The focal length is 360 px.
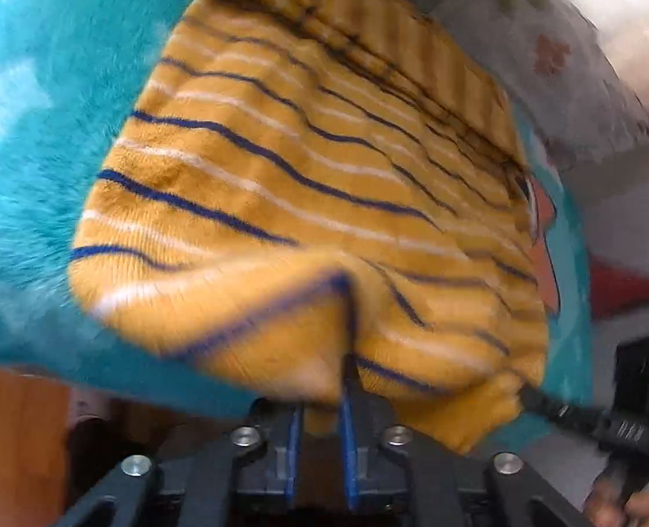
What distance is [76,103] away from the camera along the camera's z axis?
11.4 centimetres

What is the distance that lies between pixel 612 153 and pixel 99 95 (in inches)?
29.69

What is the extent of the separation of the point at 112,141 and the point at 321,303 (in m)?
0.107

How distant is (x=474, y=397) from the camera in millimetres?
178

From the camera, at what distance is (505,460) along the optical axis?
0.063 metres

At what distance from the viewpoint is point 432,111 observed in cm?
26.7

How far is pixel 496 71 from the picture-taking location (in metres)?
0.433

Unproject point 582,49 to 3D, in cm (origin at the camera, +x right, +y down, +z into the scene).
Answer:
(37.2, -31.2, 34.2)

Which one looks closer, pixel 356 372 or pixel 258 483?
pixel 258 483

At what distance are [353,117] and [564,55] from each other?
1.358 feet

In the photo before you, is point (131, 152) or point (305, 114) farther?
point (305, 114)

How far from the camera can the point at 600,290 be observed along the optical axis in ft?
2.351

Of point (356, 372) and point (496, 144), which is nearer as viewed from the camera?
point (356, 372)

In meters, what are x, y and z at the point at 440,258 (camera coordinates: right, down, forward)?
(0.070, -0.004, 0.207)

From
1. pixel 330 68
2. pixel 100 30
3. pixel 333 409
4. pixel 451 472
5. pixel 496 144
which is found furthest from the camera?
pixel 496 144

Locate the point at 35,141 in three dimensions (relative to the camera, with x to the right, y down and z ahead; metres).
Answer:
(-0.115, -0.050, 0.102)

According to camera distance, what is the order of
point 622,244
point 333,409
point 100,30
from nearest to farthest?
1. point 333,409
2. point 100,30
3. point 622,244

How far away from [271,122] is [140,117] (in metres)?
0.061

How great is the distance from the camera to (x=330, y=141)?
0.188 metres

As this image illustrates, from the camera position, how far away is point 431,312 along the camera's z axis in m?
0.168

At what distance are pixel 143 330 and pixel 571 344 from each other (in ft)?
1.763

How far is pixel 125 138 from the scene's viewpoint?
0.397 ft

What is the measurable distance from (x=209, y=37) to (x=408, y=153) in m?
0.144
